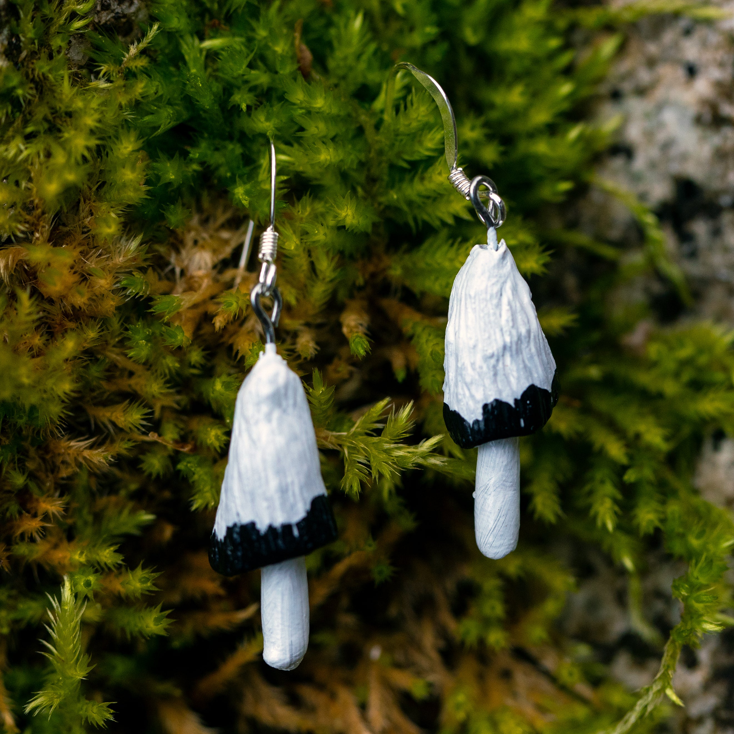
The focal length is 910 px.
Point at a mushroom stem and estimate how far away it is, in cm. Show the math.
Position in the image: (497, 497)
Endpoints: (495, 557), (501, 438)
Apparent span = √((501 - 495)² + (557 - 438)²) = 119 px
Real span ≈ 1.4 cm
Depth = focal length × real span / apparent span = 910 × 1.4 / 119 = 10.7 cm
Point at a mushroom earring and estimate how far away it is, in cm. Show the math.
Position in the image: (271, 482)
Endpoints: (271, 141), (282, 669)
Apparent span = √((282 - 271)² + (669 - 141)²) = 528 px
Real span ≈ 5.4 cm
Depth = focal length × real span / apparent span = 910 × 5.4 / 528 = 9.3 cm
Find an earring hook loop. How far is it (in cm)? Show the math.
Position in the image: (269, 264)
Endpoints: (266, 342), (271, 138)
Apparent span = √((271 - 266)² + (342 - 138)²) = 204 px
Real span ≈ 2.2 cm
Depth = focal length × real span / apparent span = 910 × 2.2 / 204 = 9.8 cm
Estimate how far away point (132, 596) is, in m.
0.112
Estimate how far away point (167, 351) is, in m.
0.111
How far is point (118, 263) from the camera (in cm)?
10.7
